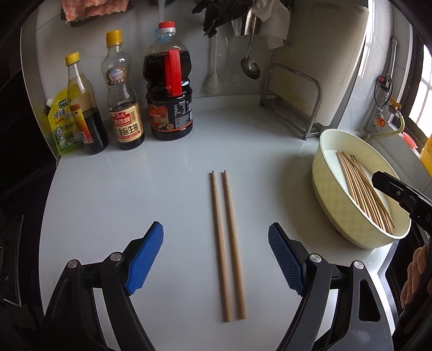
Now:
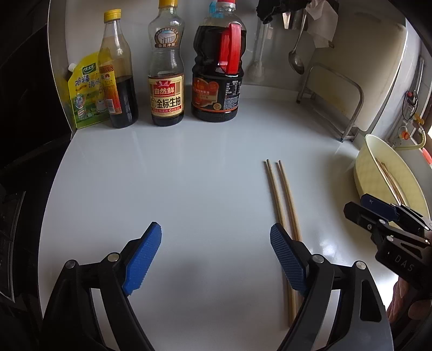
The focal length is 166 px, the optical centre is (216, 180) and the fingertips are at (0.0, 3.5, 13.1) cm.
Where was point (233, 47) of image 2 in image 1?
[173, 72]
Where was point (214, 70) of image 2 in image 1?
[163, 95]
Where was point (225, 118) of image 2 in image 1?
[182, 134]
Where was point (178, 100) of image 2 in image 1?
[135, 126]
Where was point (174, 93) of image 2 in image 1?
[130, 122]
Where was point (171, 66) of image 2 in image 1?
[125, 98]
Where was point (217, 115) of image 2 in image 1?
[173, 133]
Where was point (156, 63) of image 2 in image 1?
[112, 97]
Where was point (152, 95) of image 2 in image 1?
[114, 125]
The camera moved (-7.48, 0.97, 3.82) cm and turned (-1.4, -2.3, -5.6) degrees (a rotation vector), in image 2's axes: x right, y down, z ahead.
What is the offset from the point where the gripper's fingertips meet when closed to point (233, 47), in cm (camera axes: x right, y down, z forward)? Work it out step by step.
In image 1: (173, 72)
Lens distortion: too large to triangulate
Estimated depth ≈ 20.4 cm
Right of the camera ≈ 2.8 cm
Down from the camera ≈ -21.7 cm
From the fingertips = (right, down, depth) - fingertips = (2.8, -21.7, 20.4) - (0.0, 3.5, 13.1) = (2.8, -25.2, 7.3) cm
Would the fingertips close on that exact spot? no
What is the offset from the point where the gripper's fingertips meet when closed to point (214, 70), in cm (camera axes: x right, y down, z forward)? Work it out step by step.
In image 1: (163, 95)
Lens distortion: too large to triangulate
Estimated depth ≈ 24.3 cm
Right of the camera ≈ -0.2 cm
Down from the camera ≈ -19.1 cm
From the fingertips = (right, down, depth) - fingertips = (-0.2, -19.1, 24.3) - (0.0, 3.5, 13.1) = (-0.2, -22.6, 11.2) cm
Would the fingertips close on that exact spot? no
